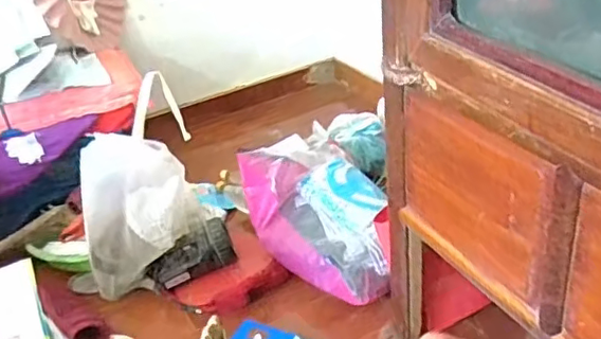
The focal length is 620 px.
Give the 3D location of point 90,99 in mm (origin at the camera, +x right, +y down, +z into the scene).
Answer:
(-509, -170, 1511)

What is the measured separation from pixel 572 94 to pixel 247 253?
98.3 centimetres

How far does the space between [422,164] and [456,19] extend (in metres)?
0.239

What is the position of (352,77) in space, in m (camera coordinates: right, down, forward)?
(0.198, -0.346, 2.358)

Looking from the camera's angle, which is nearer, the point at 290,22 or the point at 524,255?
the point at 524,255

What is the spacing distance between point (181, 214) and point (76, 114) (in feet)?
1.239

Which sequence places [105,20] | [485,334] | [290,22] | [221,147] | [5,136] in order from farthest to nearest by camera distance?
[290,22] → [221,147] → [105,20] → [5,136] → [485,334]

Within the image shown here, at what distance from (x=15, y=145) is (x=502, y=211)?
1.139m

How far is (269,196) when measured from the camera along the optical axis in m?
1.398

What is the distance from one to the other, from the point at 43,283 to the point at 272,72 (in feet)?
4.084

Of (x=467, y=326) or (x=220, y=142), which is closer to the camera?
(x=467, y=326)

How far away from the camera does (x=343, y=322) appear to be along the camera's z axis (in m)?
1.343

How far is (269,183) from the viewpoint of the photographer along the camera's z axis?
139.7 cm

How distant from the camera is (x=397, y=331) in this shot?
119.1cm

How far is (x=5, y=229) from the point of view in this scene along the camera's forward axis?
1475 mm

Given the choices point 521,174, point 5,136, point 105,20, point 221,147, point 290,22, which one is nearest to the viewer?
point 521,174

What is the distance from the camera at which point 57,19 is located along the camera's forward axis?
1.551 metres

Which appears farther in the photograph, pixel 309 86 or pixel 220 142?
pixel 309 86

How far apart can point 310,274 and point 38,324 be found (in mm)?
556

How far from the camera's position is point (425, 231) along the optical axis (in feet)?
3.184

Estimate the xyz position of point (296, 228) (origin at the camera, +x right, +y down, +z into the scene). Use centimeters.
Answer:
(-0.8, 13.1, 138.9)

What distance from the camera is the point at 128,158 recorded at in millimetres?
1239

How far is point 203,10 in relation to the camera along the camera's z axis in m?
2.175
